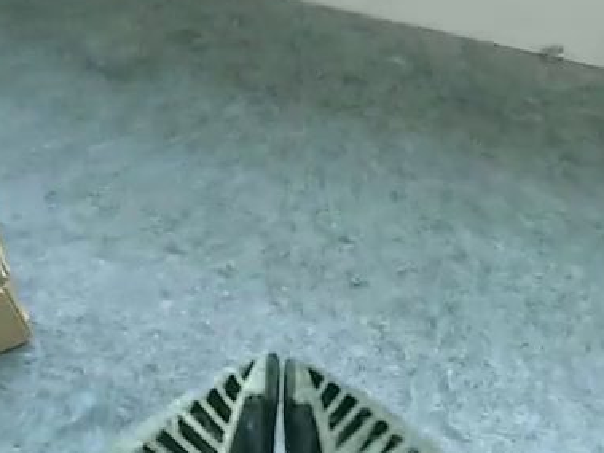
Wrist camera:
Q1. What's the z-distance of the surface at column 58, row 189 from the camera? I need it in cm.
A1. 38.1

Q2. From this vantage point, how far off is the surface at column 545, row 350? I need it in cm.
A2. 32.7

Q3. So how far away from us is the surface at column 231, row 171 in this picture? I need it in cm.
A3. 39.1

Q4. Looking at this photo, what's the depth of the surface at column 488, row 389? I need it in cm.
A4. 31.3

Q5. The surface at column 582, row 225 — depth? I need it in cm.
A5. 37.2

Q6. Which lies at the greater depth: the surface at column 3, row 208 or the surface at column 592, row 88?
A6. surface at column 592, row 88

